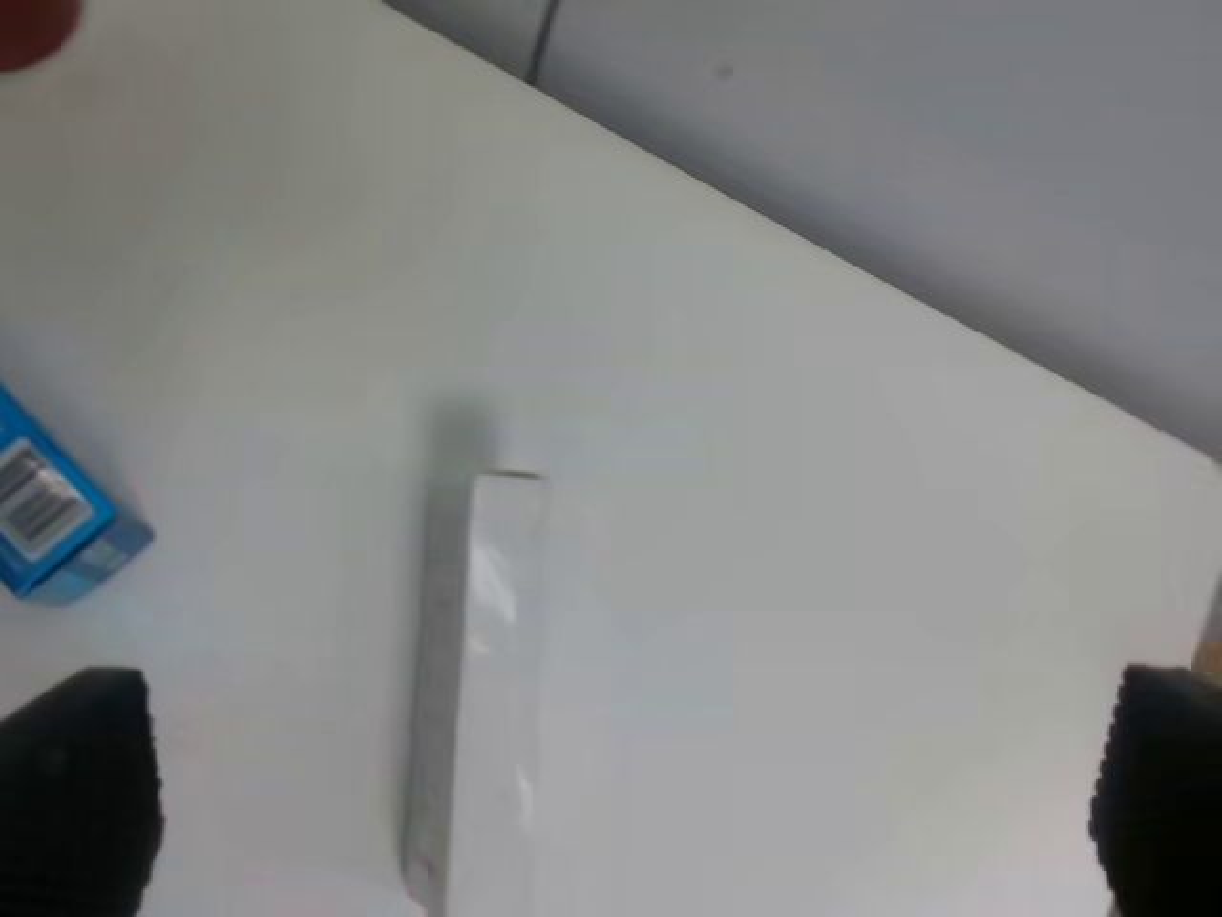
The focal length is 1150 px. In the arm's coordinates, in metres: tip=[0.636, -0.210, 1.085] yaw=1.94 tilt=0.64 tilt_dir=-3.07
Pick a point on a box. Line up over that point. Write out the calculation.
Box: pixel (65, 535)
Where the gripper would land: (436, 734)
Offset right in the image ≈ -0.124 m
Offset up in the image ≈ 0.065 m
Image right, in the arm's axes = (cos(yaw), sin(yaw)) = (cos(1.94), sin(1.94)) = (-0.361, 0.933)
Image up, in the arm's axes = (-sin(yaw), cos(yaw)) = (-0.933, -0.361)
Move = offset right × image right + offset up × image up = -0.124 × (-0.361, 0.933) + 0.065 × (-0.933, -0.361) = (-0.016, -0.139) m
Target = tip + move = (0.636, -0.210) + (-0.016, -0.139) = (0.620, -0.349) m
Distance to move = √((-0.016)² + (-0.139)²) = 0.140 m
Already lined up (within 0.02 m)? 0.140 ≥ 0.02, so no
